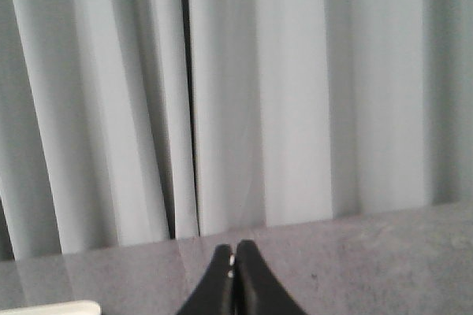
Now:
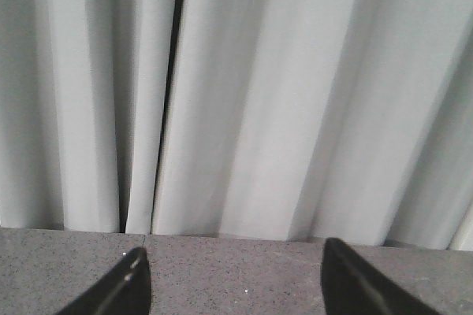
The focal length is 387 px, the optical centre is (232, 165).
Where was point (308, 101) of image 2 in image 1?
[311, 70]
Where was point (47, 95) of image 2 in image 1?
[94, 120]
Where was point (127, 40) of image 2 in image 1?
[151, 55]
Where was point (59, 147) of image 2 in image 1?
[108, 163]
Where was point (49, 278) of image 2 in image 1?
[109, 272]
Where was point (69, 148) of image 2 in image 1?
[116, 159]
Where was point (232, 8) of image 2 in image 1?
[228, 10]
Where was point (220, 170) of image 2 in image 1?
[251, 161]
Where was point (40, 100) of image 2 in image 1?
[89, 126]
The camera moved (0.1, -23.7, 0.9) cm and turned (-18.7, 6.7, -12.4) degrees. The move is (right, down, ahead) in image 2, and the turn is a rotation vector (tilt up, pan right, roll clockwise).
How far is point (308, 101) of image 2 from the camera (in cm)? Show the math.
Same point in image 1: (311, 70)
Lens distortion: small
Without the rotation = (311, 70) rotated by (18.7, -6.7, 12.4) degrees = (308, -59)
Shift in y = -59 - 101 = -160 px
Pixels from centre = -59 - 165 = -224 px
Depth = (focal length × move down - pixels from centre × move ahead) / shift = (387 × (-23.7) - (-224) × 0.9) / (-160) = (-9171.9 - (-201.6)) / (-160) = -8970.3 / (-160) = 56.1 cm
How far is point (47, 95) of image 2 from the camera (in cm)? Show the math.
Same point in image 1: (94, 120)
Lens distortion: small
Without the rotation = (94, 120) rotated by (18.7, -6.7, 12.4) degrees = (51, -65)
Shift in y = -65 - 95 = -160 px
Pixels from centre = -65 - 165 = -230 px
Depth = (focal length × move down - pixels from centre × move ahead) / shift = (387 × (-23.7) - (-230) × 0.9) / (-160) = (-9171.9 - (-207)) / (-160) = -8964.9 / (-160) = 56.0 cm
